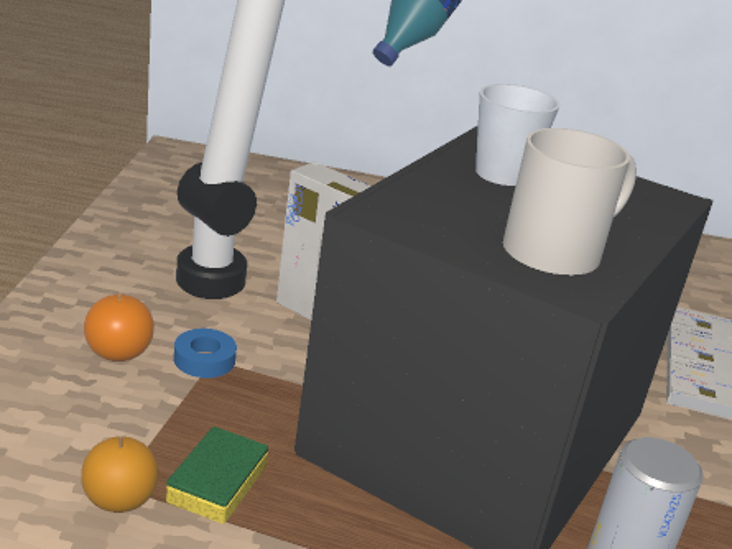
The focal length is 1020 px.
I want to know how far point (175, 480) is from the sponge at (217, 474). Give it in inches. Estimated: 1.5 inches.
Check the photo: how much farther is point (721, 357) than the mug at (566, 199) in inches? Point (721, 357) is 16.8 inches farther back.
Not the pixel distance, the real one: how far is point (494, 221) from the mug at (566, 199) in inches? I'd say 4.3 inches.
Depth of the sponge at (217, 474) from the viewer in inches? I'd estimate 35.0 inches.
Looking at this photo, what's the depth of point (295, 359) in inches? 43.7 inches.
